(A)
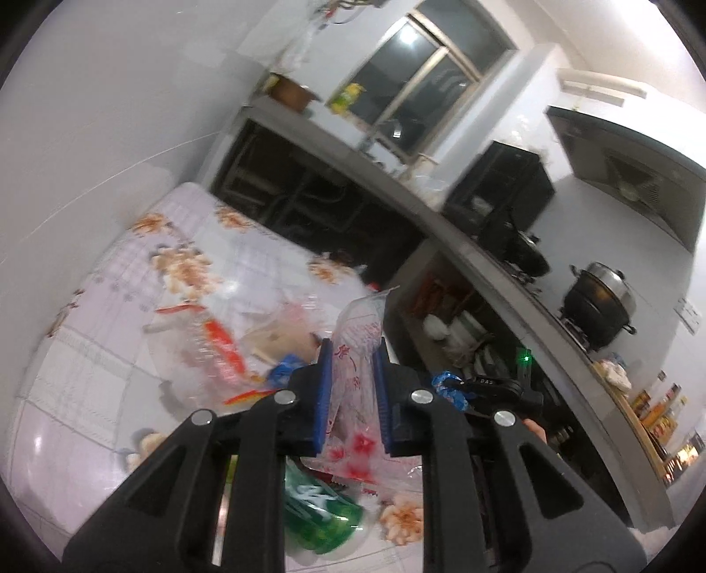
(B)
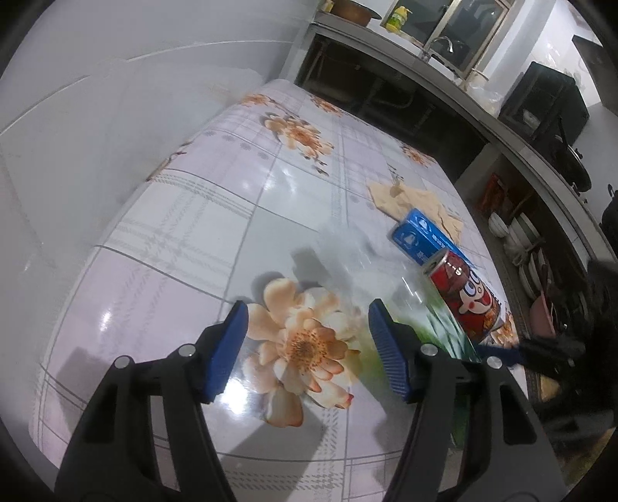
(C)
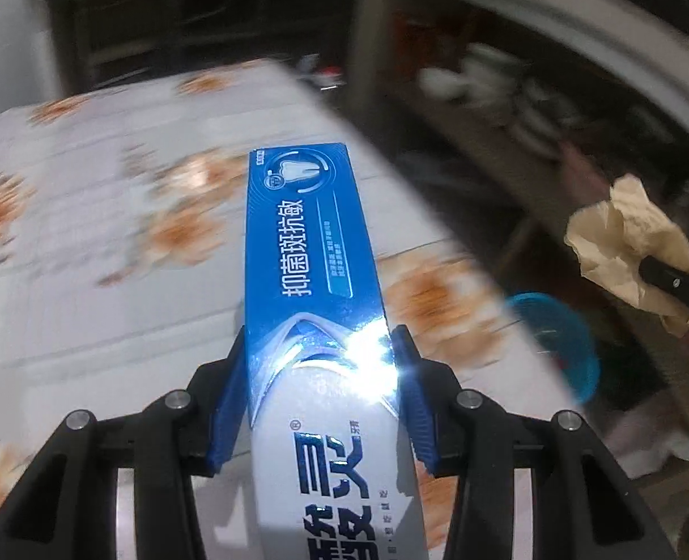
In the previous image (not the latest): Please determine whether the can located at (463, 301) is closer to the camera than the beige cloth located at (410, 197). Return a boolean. true
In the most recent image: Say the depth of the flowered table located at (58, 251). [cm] ~22.4 cm
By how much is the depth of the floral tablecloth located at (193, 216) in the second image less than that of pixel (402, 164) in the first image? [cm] 152.9 cm
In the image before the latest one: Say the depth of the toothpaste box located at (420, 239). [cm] ~25.9 cm
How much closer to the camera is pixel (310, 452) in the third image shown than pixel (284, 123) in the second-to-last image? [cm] 26.3 cm
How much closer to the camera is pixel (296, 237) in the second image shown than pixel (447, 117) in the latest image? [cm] 57.0 cm
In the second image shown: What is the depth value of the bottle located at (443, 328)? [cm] ~12.3 cm
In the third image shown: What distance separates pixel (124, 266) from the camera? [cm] ~23.1 cm
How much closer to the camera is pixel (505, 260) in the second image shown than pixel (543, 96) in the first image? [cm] 46.1 cm
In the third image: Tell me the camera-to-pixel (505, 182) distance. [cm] ~69.9 cm
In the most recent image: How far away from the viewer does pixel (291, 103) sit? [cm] ~44.2 cm
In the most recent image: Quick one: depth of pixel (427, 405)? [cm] ~8.3 cm
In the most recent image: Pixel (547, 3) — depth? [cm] ~35.9 cm
